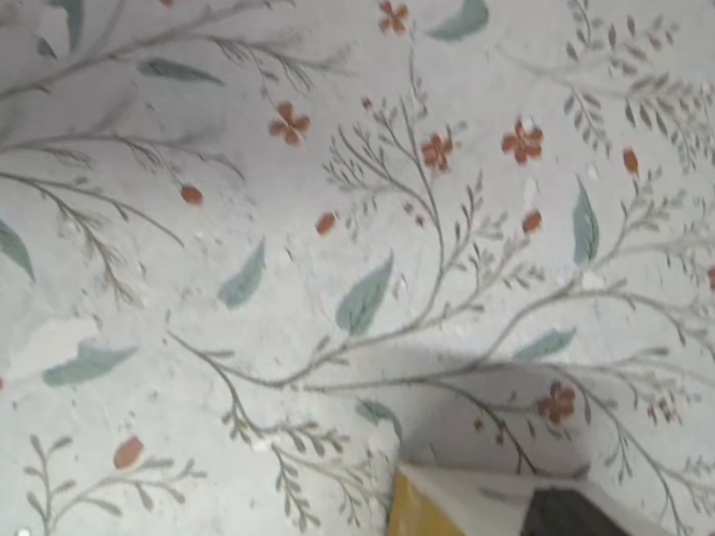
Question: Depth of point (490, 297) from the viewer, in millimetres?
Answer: The camera is 250 millimetres from point (490, 297).

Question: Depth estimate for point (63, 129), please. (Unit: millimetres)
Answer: 191 millimetres, roughly.

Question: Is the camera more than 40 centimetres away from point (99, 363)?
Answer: Nope.

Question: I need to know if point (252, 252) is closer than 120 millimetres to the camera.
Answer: Nope.

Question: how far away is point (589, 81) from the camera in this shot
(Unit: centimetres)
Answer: Maybe 25.5 centimetres.

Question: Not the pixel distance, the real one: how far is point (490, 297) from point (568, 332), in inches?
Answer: They're about 1.4 inches apart.

